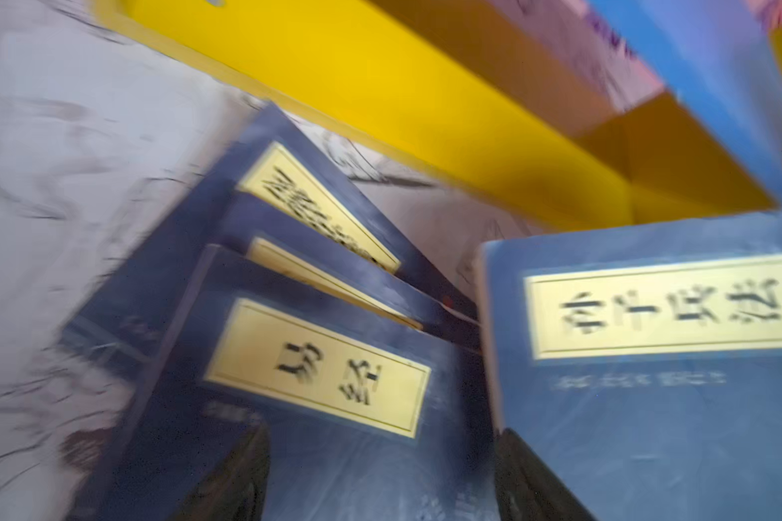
**Question:** In the camera frame (x right, y down, z forward), what are the coordinates of the top navy book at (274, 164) if the origin is placed at the point where the gripper's fingertips meet? Use centimetres.
**Answer:** (-5.2, -9.4, 7.5)

**Question:** Taking the point where the gripper's fingers meet when closed as the origin, give the x, y, z location of the yellow label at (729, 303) in centimetres along the camera axes, x right, y down, z forward.
**Answer:** (13.6, -3.4, 3.5)

